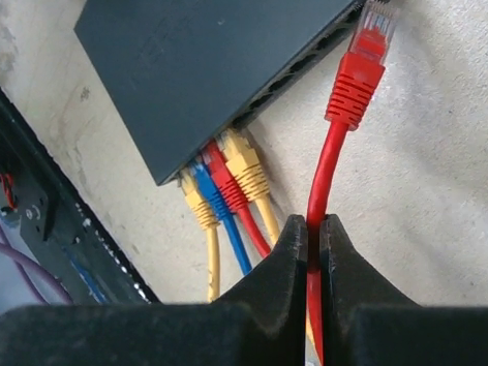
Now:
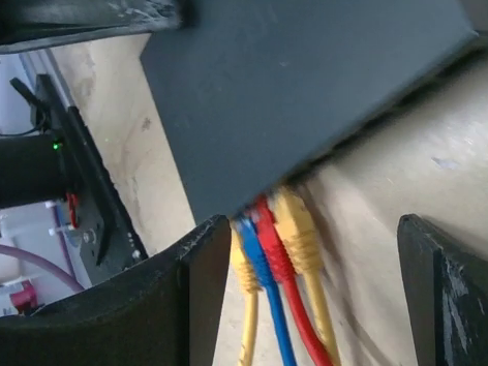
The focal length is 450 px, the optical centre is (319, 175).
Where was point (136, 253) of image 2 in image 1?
[87, 222]
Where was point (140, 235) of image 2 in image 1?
[89, 203]
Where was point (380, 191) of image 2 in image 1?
[313, 126]
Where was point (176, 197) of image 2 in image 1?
[125, 161]
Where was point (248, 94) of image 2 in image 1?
[197, 55]
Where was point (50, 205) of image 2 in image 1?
out of view
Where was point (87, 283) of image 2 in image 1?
[33, 262]
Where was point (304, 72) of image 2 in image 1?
[248, 32]
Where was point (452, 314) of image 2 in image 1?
on the gripper
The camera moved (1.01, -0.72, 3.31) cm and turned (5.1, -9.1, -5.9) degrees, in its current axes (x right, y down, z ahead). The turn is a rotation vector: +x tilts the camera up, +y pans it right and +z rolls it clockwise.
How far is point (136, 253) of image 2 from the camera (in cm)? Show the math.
Same point in image 1: (87, 222)
Lens distortion: small
Corrected for the turn = (87, 222) rotated by (-5.1, 9.1, 5.9) degrees = (164, 239)
Shift in x = 164 - 136 = 28 px
Pixels from centre = 164 - 319 = -155 px
Depth = (focal length * move right - pixels from centre * move ahead) / shift = (450 * 1.01 - (-155) * 3.31) / 28 = (454.5 - (-513.05)) / 28 = 967.55 / 28 = 34.6 cm
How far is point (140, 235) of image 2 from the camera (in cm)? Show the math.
Same point in image 1: (89, 203)
Lens distortion: small
Corrected for the turn = (89, 203) rotated by (-5.1, 9.1, 5.9) degrees = (168, 221)
Shift in x = 168 - 140 = 28 px
Pixels from centre = 168 - 319 = -151 px
Depth = (focal length * move right - pixels from centre * move ahead) / shift = (450 * 1.01 - (-151) * 3.31) / 28 = (454.5 - (-499.81)) / 28 = 954.31 / 28 = 34.1 cm
